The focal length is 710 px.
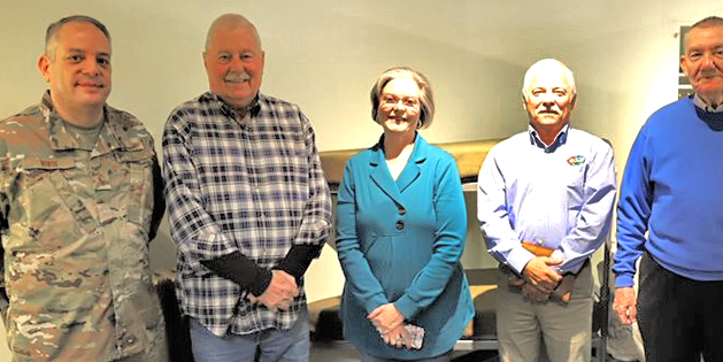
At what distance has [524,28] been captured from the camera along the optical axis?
329cm

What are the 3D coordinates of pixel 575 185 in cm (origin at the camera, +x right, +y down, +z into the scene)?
(75, 2, 250)

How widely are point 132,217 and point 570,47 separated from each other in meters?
2.11

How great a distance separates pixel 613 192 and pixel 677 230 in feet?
0.87

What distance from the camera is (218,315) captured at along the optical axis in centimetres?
228

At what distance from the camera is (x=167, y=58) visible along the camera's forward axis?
296 cm

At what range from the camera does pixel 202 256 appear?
2228 mm

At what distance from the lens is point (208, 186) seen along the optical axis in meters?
2.29

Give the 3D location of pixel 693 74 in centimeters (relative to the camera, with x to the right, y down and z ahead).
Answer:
(109, -35, 233)

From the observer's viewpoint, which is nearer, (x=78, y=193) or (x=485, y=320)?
(x=78, y=193)

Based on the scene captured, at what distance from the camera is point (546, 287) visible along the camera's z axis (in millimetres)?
2488

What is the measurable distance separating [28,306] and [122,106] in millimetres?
1036

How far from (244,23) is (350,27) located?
3.02 feet

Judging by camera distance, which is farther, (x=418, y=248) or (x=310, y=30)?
(x=310, y=30)

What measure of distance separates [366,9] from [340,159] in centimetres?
75

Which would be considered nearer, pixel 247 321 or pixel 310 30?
pixel 247 321

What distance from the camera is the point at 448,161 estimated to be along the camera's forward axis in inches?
96.8

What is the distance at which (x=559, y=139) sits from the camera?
100.0 inches

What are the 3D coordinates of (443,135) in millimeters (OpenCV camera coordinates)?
(386, -217, 3364)

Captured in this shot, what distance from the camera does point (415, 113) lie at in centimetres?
243

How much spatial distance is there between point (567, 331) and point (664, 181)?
2.11 feet
